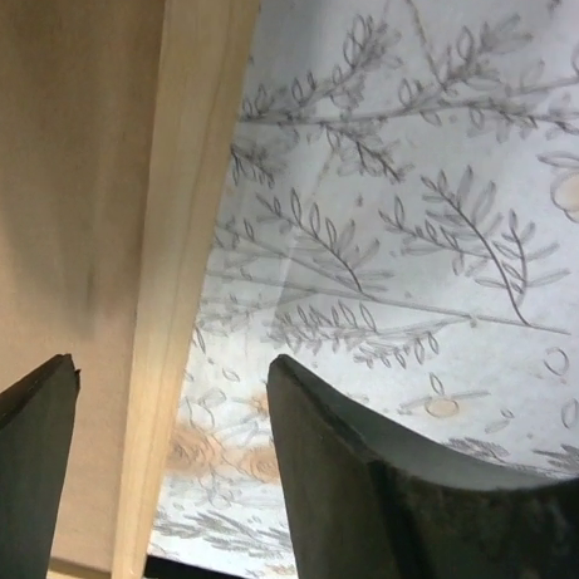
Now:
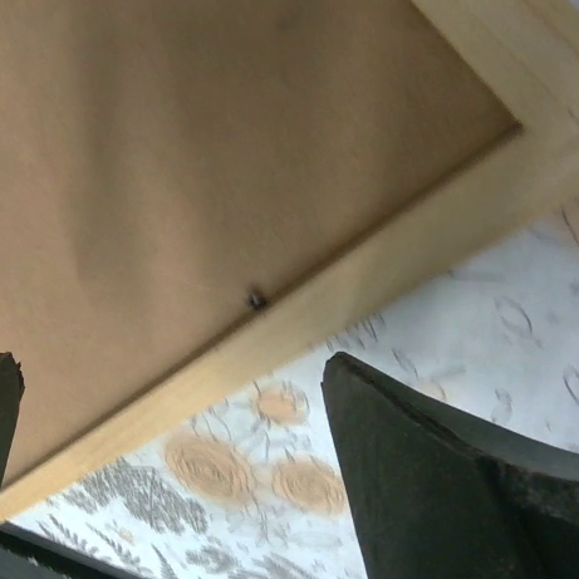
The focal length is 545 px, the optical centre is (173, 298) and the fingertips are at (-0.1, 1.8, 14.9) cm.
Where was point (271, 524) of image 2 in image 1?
[222, 490]
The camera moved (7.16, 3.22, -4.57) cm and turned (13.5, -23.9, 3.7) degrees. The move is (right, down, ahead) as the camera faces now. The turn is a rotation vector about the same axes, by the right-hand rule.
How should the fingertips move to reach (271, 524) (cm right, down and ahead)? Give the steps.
Match in image 1: (222, 490)
Lens distortion: small
Without the rotation = (222, 490) rotated by (-13.5, 23.9, -3.7) degrees = (525, 685)
Parallax in x = 525 - 271 = 254 px
Pixels from centre = 525 - 173 = 352 px
Depth = (focal length · move right - pixels from centre · move ahead) / parallax = (545 · 7.16 - 352 · (-4.57)) / 254 = (3902.2 - (-1608.64)) / 254 = 5510.84 / 254 = 21.7 cm
Right of the camera = (x - centre x) · depth / focal length = (271 - 173) · 21.7 / 545 = 3.9 cm
Down from the camera = (y - centre y) · depth / focal length = (524 - 298) · 21.7 / 545 = 9.0 cm
From the fingertips = (right, down, depth) - fingertips = (3.9, 9.0, 21.7) - (-0.1, 1.8, 14.9) = (4.0, 7.2, 6.8) cm
If I closed now, would that point be between the fingertips? no
